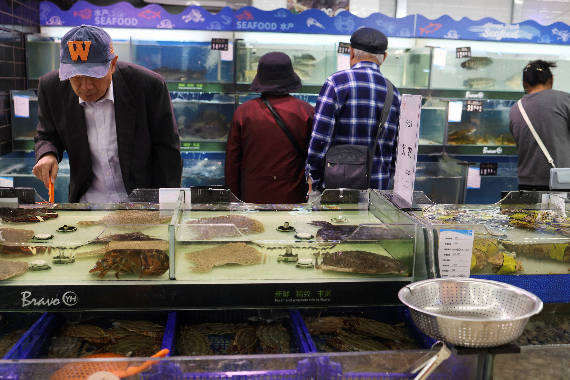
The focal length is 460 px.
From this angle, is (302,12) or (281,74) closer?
(281,74)

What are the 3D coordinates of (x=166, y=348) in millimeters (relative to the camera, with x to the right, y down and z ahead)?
(-371, 493, 1420)

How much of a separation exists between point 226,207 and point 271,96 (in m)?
1.37

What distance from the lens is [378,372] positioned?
1188mm

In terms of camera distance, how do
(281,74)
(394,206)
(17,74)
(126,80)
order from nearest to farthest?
(394,206)
(126,80)
(281,74)
(17,74)

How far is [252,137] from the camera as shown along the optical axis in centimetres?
324

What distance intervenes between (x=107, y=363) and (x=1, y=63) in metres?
4.08

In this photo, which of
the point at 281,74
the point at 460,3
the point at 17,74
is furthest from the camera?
the point at 460,3

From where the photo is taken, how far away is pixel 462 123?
501cm

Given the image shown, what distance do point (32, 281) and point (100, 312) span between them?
31 centimetres

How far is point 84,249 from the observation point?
60.1 inches

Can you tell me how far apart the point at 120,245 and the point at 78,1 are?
408 cm

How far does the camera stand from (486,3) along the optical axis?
587 cm

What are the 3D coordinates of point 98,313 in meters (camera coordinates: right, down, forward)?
(-0.69, 0.46, 1.68)

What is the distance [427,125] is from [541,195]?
301cm

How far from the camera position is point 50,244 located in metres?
1.54

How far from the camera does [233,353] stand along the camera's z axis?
1.49 m

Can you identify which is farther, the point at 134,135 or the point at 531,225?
the point at 134,135

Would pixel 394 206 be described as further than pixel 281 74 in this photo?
No

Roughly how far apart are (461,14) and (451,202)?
8.65ft

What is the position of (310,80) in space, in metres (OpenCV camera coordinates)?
(0.27, -1.15, 4.81)

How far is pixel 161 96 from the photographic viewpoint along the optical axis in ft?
8.34

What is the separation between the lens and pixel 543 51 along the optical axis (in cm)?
526
